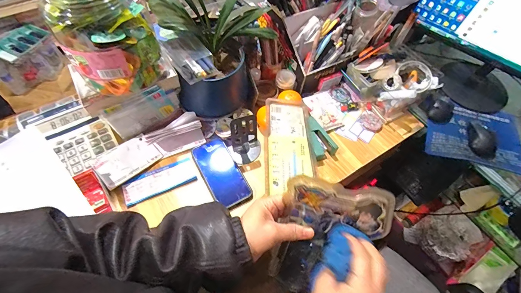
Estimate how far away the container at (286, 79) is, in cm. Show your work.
Edges: (275, 79), (296, 79)
Actual size parallel to the image plane ≈ 5.5 cm
Size in the image = 296 - 275 = 21 px
Focal length ≈ 270 px
Depth = focal length × actual size / size in the image = 270 × 5.5 / 21 = 70.7 cm
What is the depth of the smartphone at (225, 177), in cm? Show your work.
Edges: (206, 143), (238, 205)
Actual size parallel to the image plane ≈ 15.5 cm
Size in the image = √((238 - 206)² + (205 - 143)²) = 70 px
Depth = focal length × actual size / size in the image = 270 × 15.5 / 70 = 59.8 cm
